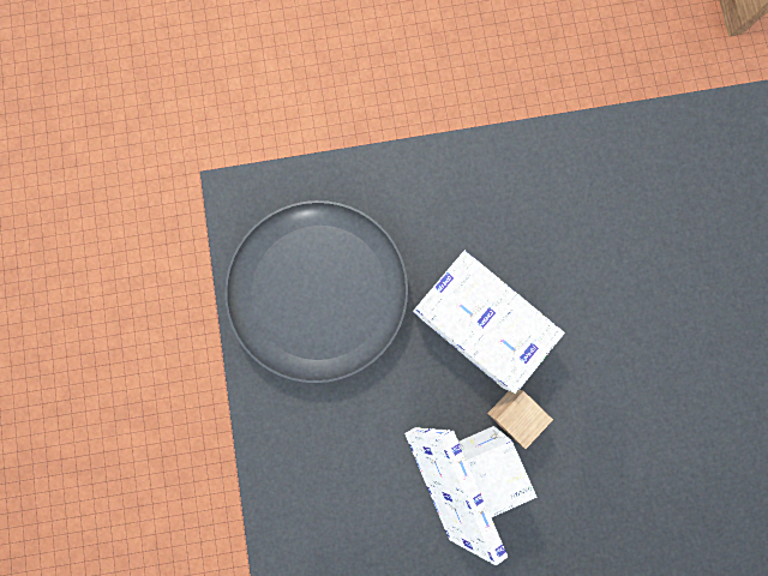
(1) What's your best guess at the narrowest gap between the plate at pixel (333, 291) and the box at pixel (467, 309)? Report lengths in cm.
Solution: 0.9
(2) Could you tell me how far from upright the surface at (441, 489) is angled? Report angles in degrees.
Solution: 22
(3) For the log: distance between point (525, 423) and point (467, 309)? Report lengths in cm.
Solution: 14.0
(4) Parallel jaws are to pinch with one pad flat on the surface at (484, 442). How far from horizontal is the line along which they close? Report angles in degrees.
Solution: 0
